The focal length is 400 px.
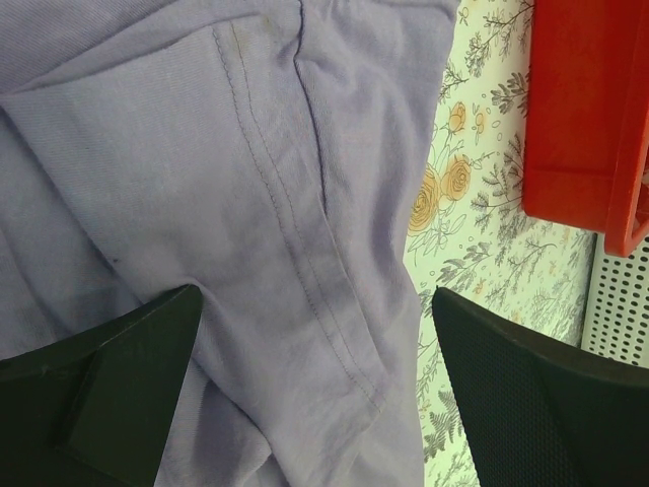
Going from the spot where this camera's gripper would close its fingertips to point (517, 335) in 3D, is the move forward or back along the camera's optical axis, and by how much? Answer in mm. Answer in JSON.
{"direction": "back", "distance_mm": 54}

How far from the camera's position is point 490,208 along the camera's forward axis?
0.968ft

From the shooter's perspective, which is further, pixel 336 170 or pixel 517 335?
pixel 336 170

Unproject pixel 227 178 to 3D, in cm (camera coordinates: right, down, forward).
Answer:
(-3.3, -2.6, 14.7)

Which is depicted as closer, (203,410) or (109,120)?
(109,120)

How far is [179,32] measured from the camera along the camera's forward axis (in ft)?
0.422

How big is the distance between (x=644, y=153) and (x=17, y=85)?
31.5 centimetres

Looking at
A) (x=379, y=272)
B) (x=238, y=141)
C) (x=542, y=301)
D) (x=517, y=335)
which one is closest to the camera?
(x=517, y=335)

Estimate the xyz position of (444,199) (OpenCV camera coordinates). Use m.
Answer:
(0.082, -0.031, 0.254)

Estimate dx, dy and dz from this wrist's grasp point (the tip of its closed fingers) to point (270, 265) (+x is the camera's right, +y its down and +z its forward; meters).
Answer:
(-0.018, -0.011, 0.016)

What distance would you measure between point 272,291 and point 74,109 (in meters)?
0.095

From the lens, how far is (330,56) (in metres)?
0.167

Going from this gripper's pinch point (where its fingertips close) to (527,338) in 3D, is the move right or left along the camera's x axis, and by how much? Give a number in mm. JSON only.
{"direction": "right", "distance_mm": 51}

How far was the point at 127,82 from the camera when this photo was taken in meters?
0.119

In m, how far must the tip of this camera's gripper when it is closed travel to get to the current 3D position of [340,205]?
0.051

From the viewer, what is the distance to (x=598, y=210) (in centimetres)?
27.4

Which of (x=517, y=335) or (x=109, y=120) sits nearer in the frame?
(x=517, y=335)

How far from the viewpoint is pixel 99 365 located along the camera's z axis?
83mm

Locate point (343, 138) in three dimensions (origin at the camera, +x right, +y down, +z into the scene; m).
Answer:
(0.012, -0.048, 0.177)

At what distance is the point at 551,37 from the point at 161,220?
11.10 inches

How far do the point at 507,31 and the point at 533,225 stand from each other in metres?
0.171

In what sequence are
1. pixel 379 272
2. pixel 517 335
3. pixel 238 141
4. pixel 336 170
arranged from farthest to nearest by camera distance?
pixel 379 272
pixel 336 170
pixel 238 141
pixel 517 335

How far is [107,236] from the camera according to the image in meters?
0.126

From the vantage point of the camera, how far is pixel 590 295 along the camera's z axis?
500 mm

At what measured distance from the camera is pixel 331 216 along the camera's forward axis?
7.10 inches

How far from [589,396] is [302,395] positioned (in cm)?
13.9
